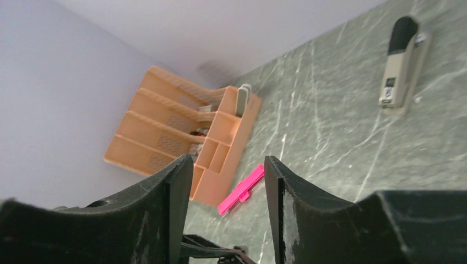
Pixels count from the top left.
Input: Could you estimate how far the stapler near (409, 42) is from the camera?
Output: 0.355 metres.
